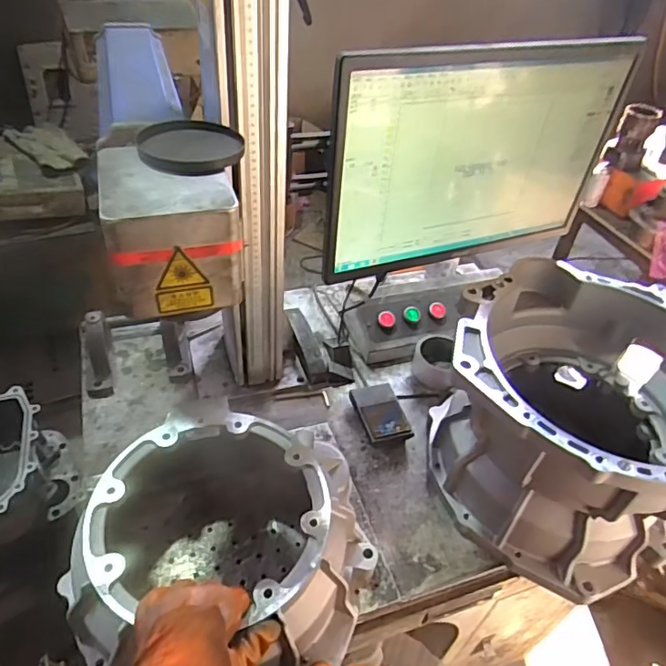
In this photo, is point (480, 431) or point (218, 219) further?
point (480, 431)

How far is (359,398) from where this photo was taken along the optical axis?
819mm

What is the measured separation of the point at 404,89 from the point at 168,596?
0.557 meters

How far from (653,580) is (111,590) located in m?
1.555

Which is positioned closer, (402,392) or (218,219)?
(218,219)

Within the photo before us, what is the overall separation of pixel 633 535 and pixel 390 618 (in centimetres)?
30.8

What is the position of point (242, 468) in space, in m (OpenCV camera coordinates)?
(-0.123, 0.184, 0.716)

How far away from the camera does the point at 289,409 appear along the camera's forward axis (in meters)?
0.822

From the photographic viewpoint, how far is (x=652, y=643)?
144.0 cm

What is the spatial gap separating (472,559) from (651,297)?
16.38 inches

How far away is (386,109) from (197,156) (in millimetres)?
245

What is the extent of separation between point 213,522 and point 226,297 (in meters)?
0.360

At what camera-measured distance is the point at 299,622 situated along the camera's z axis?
1.669ft

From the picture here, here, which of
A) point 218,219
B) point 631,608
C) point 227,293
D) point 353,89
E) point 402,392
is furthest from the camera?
point 631,608

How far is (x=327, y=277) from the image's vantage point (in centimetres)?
71.8

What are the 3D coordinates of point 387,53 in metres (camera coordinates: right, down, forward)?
(0.056, -0.289, 0.546)

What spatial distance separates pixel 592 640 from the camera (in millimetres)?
1416

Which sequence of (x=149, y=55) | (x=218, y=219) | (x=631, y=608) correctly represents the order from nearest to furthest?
(x=218, y=219), (x=149, y=55), (x=631, y=608)

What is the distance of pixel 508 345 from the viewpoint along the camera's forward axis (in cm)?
73.2

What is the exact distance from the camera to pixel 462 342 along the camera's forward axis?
1.966ft

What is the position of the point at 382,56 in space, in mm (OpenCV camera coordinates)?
(51, -285, 544)

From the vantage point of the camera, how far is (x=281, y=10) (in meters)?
0.502
